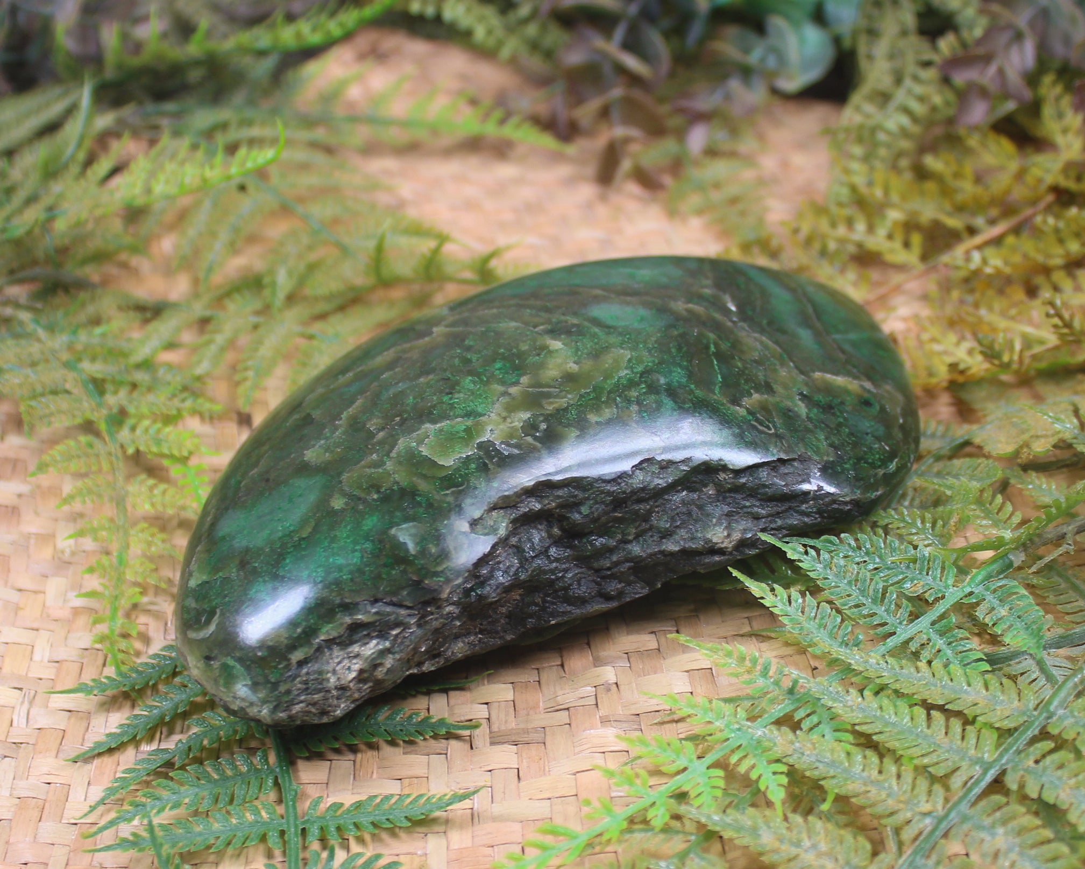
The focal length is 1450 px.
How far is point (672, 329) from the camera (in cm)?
33.5
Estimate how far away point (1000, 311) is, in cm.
39.2
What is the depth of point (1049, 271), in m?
0.403
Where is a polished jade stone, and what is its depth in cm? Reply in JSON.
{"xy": [530, 474], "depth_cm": 30.4}
